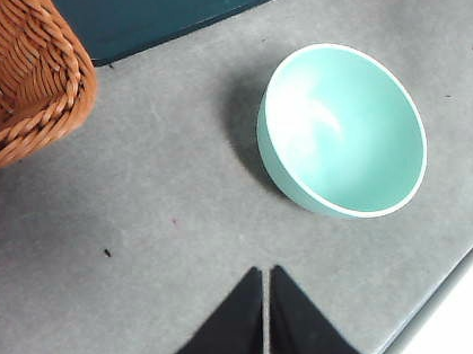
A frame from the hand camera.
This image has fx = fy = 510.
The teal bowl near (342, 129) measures 11.8 centimetres across.
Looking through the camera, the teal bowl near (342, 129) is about 39.5 centimetres away.
